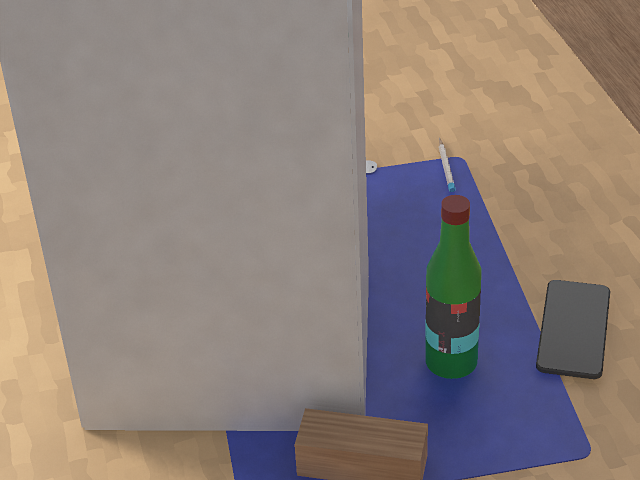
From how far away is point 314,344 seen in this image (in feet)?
4.772

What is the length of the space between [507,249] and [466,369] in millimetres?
231

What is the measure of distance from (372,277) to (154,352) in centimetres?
35.8

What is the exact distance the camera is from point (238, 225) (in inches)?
53.34

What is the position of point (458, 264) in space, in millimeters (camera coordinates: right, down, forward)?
(148, 26, 1494)

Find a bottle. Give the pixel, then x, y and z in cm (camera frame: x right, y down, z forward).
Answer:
(453,295), at (14.4, 6.0, 151.0)

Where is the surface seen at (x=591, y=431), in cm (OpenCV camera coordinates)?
(29.6, 20.8, 152.7)

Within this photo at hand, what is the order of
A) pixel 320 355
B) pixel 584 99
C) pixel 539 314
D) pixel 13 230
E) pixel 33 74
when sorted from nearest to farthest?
1. pixel 33 74
2. pixel 320 355
3. pixel 539 314
4. pixel 13 230
5. pixel 584 99

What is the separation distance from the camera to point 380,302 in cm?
169.5

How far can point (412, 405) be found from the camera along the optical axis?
5.131 ft

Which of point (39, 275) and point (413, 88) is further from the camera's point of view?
point (413, 88)

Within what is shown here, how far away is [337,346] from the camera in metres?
1.455

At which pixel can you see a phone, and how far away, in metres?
(573, 329), 1.634 metres

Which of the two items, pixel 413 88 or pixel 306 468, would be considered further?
pixel 413 88

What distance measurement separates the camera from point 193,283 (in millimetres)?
1407

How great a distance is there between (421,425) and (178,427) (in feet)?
0.895

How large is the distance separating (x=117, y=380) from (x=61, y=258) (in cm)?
17.6

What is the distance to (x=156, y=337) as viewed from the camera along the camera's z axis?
1.458 meters

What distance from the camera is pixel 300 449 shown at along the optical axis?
4.806ft
